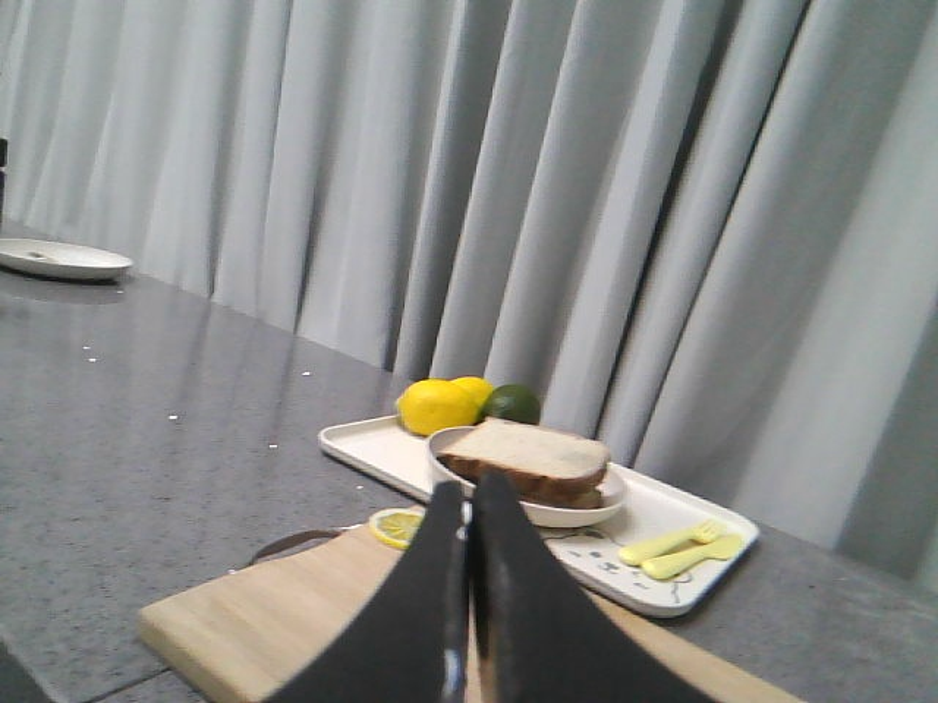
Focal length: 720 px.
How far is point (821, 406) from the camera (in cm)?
75.4
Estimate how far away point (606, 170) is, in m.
0.878
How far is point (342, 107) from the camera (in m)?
1.129
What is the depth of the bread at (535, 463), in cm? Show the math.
True span ~ 13.8 cm
Edge pixels: (449, 445), (602, 478)
Apparent span = sqrt((602 - 449)**2 + (478 - 445)**2) = 157 px
Distance from the camera = focal length * true span / apparent span = 720 * 13.8 / 157 = 63.3 cm
